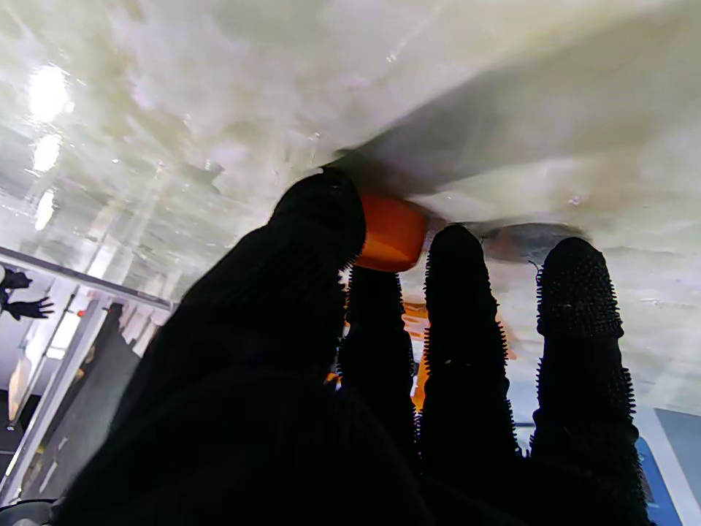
How far away from the viewer does point (x=617, y=225) sit?
Around 9.3cm.
Find the depth of the cap at (x=391, y=232).
Around 11.7cm.
What depth does the camera see point (x=40, y=132) at?
Around 14.8cm.
How far into the scene is point (x=76, y=51), counting from the camera?
Around 9.2cm.
Depth of point (x=131, y=149) from the viewer?
Around 13.7cm.
quick check: point (x=689, y=380) or point (x=641, y=208) closer to cam?
Point (x=641, y=208).
the depth at point (x=422, y=55)?
Around 6.4cm.
Roughly how far is the cap at (x=391, y=232) from point (x=131, y=149) in the actual scene?
Around 9.1cm.
